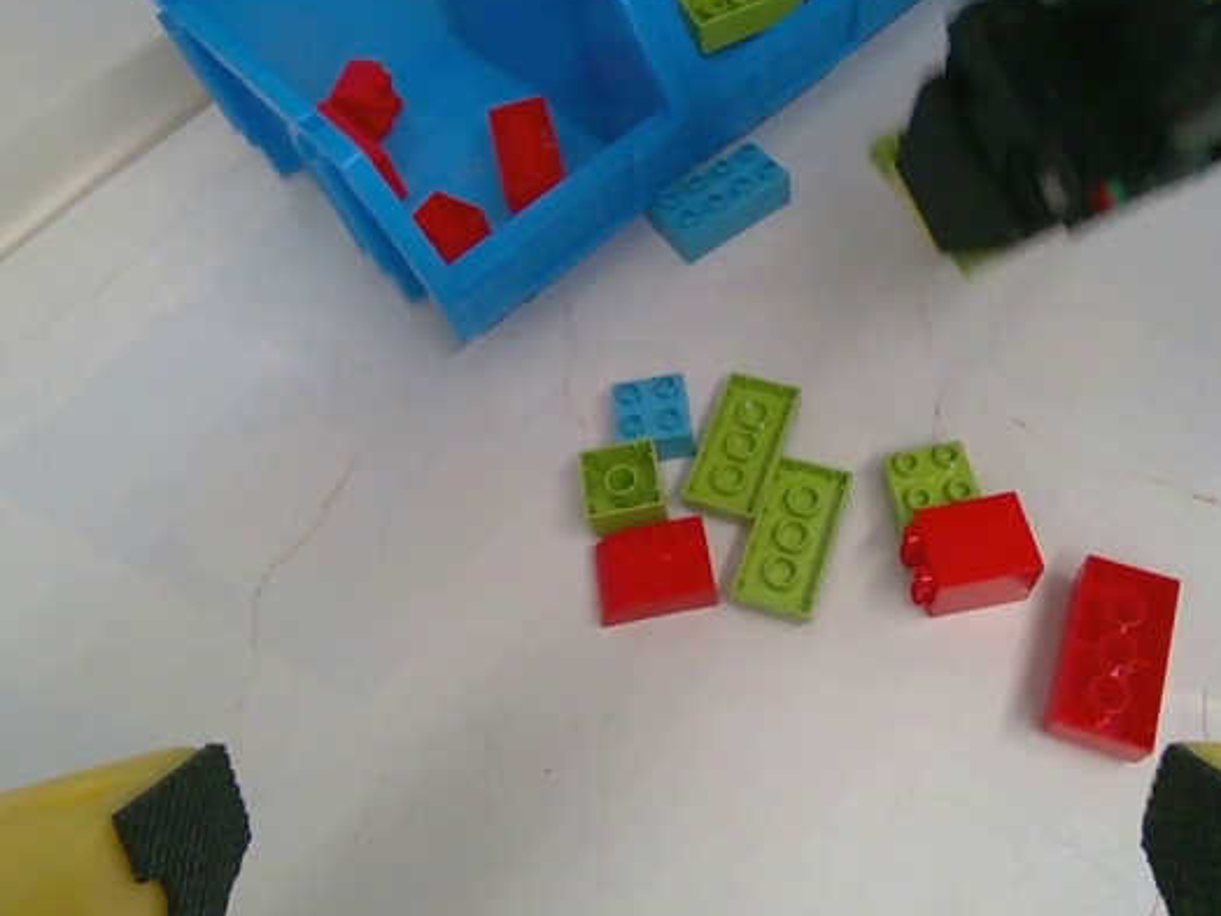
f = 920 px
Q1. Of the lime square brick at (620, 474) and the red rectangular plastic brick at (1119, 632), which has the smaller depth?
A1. the red rectangular plastic brick

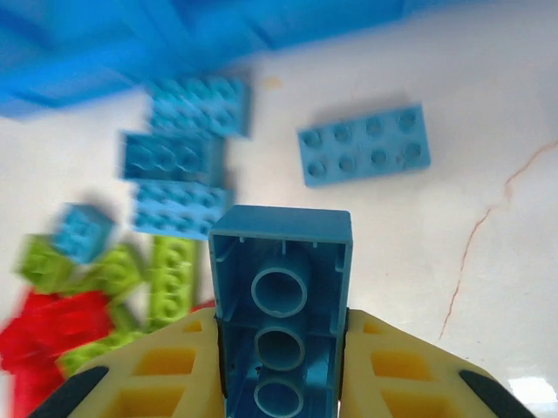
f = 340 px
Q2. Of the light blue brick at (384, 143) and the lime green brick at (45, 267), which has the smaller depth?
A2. the light blue brick

